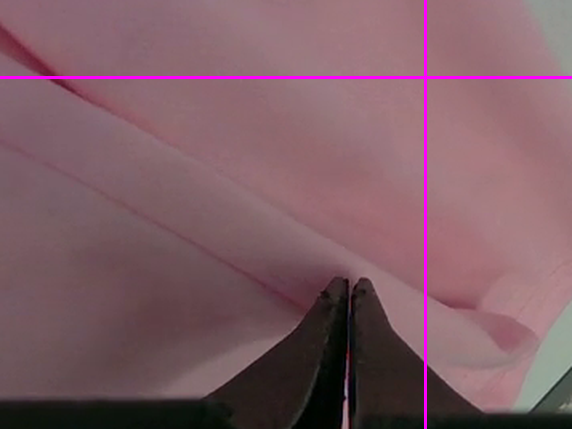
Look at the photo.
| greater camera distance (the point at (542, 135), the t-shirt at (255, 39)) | point at (542, 135) |
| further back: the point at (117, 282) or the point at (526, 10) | point at (526, 10) |
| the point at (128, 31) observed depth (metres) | 0.129 |
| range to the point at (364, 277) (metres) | 0.168 |
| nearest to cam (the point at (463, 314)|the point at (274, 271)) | point at (274, 271) |
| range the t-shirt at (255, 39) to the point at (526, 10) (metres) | 0.084 |
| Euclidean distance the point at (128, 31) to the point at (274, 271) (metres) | 0.065 |
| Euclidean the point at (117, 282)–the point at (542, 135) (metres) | 0.131 |
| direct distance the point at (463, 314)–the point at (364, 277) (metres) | 0.045 |
